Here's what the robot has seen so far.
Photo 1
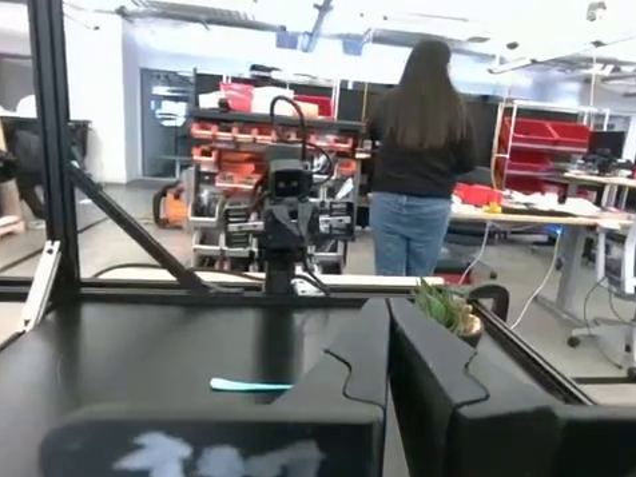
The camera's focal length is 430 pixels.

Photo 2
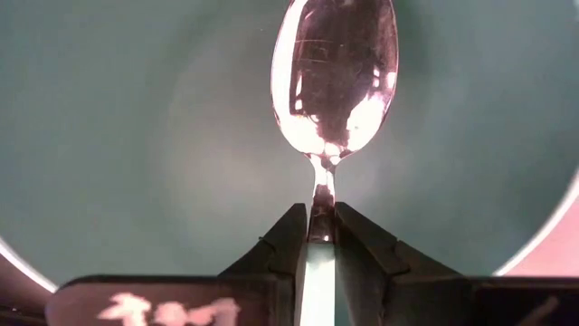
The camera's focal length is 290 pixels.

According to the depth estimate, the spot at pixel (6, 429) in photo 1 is 17.3 inches from the camera.
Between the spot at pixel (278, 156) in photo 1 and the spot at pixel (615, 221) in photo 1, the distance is 95.9 inches.
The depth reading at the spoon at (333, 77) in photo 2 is 3.8 inches.
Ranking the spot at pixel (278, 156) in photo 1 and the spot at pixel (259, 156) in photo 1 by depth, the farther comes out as the spot at pixel (259, 156) in photo 1.
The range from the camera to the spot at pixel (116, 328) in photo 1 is 25.9 inches.
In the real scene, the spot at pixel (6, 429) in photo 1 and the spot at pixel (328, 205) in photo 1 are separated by 17.6 inches, point to point.
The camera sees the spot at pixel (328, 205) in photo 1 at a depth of 25.0 inches.
